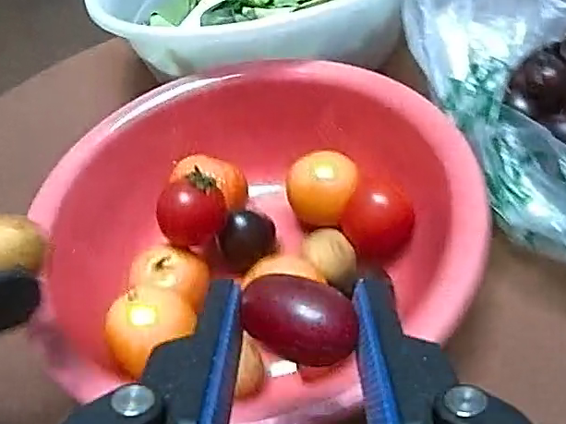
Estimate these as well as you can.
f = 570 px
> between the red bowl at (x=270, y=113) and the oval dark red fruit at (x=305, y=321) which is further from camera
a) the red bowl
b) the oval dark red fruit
a) the red bowl
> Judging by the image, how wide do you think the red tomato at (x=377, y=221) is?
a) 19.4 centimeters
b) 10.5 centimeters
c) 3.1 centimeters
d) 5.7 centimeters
c) 3.1 centimeters
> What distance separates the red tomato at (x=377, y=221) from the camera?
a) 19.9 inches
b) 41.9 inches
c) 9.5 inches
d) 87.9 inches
c) 9.5 inches
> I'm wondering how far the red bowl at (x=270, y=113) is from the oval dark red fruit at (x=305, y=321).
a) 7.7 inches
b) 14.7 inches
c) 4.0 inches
a) 7.7 inches
